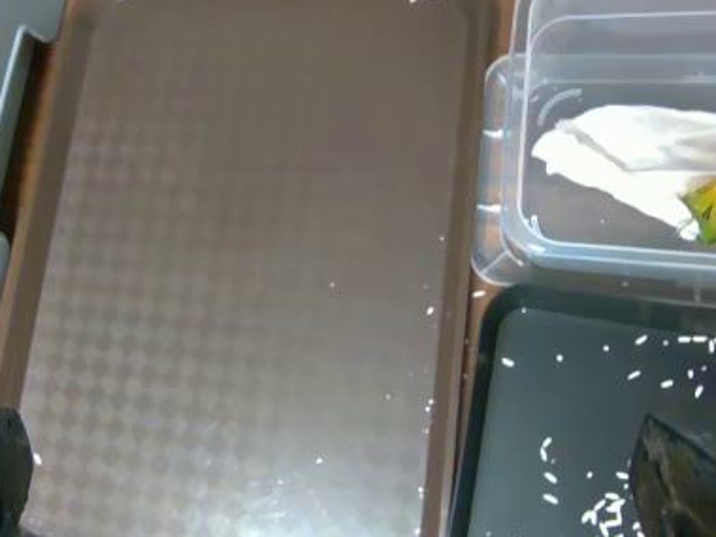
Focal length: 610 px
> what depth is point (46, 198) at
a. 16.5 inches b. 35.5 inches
a
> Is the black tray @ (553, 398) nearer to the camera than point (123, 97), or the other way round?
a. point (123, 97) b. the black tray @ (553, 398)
b
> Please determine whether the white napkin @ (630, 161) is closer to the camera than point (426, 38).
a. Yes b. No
a
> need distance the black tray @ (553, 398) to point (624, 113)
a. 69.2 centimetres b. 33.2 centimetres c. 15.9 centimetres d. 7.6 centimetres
c
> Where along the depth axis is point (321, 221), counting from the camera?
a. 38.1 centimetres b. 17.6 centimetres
a
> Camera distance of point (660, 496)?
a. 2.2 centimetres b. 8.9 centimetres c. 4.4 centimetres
b
